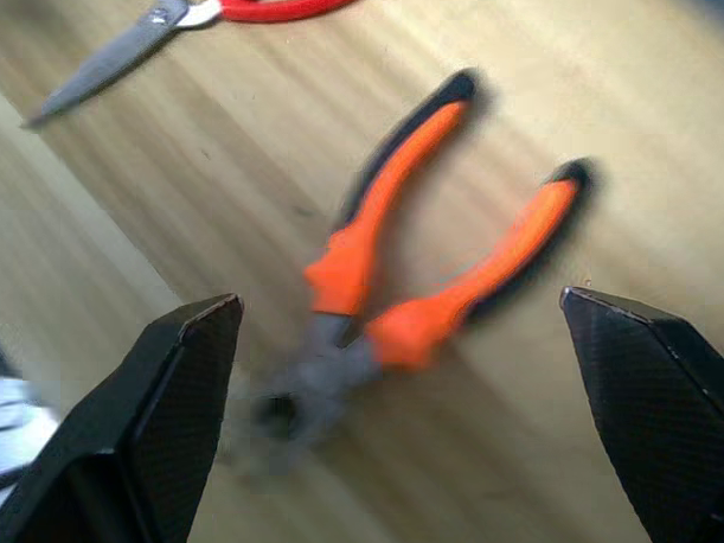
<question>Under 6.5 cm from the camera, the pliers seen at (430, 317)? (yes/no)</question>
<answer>no</answer>
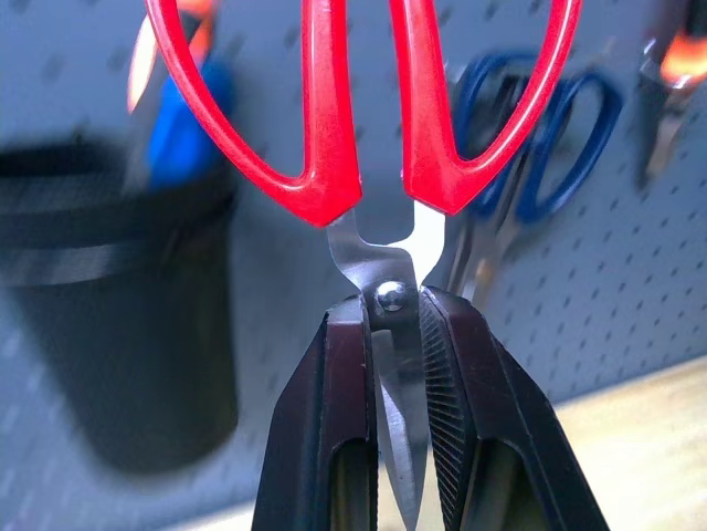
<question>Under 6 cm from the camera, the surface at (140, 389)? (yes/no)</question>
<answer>no</answer>
